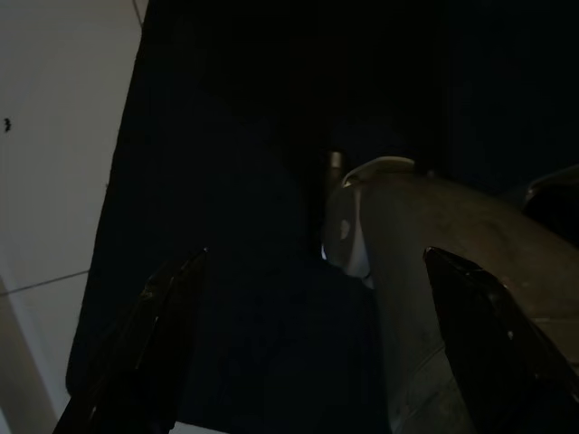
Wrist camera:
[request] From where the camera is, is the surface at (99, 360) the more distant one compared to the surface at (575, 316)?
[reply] nope
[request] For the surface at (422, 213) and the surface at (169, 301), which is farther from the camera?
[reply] surface at (422, 213)
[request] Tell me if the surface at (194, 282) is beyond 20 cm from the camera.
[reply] nope
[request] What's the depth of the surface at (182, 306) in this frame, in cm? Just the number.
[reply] 9
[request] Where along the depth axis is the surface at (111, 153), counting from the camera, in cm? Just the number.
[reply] 58
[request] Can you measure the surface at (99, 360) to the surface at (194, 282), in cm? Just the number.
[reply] 3
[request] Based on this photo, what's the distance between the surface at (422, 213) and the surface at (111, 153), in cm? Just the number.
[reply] 55
